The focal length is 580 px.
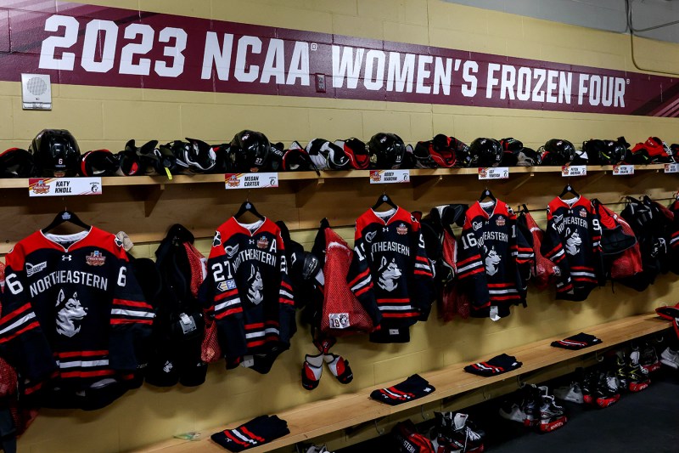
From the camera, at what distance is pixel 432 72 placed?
3469 mm

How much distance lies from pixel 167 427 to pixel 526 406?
2.11 m

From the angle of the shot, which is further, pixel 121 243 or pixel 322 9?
pixel 322 9

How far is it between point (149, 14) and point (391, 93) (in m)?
1.37

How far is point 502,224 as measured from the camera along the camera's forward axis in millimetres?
3418

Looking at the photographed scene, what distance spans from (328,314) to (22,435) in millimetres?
1378

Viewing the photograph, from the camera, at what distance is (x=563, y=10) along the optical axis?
412cm

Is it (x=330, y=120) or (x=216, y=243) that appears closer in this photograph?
(x=216, y=243)

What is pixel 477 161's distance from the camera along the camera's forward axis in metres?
3.35

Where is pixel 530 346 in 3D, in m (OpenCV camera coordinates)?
(1.27, 0.80, 3.86)

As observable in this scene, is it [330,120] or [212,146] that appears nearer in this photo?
[212,146]

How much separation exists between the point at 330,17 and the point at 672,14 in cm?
346

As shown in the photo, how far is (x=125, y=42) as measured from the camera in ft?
8.35

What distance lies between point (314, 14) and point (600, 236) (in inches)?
91.9

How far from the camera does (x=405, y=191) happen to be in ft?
11.0

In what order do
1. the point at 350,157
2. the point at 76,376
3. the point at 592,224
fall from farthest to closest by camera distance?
the point at 592,224 → the point at 350,157 → the point at 76,376

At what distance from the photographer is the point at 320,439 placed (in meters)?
3.08

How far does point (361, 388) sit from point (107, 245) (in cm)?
161

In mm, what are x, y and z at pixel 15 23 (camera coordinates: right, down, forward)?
(-1291, -809, 2314)

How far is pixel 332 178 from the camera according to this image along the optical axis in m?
2.84

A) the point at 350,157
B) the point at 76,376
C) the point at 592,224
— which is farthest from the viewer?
the point at 592,224

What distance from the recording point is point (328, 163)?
8.98 ft

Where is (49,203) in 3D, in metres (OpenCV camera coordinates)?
(-1.20, -0.09, 2.40)
